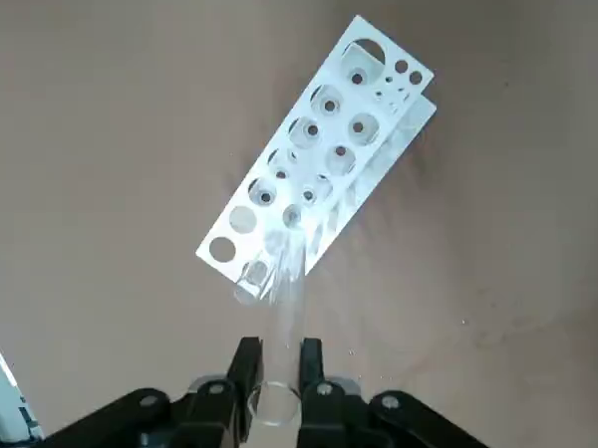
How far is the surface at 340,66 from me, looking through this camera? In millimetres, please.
279

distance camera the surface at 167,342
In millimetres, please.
466

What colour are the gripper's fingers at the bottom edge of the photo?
Black

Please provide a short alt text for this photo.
Robot gripper with a clear tube near a white perforated rack

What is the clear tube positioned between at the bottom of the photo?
The two gripper fingers

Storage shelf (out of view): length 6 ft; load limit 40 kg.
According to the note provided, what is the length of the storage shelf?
6 ft

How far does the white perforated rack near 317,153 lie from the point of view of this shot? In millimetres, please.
294

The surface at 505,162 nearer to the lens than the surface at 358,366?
Yes.

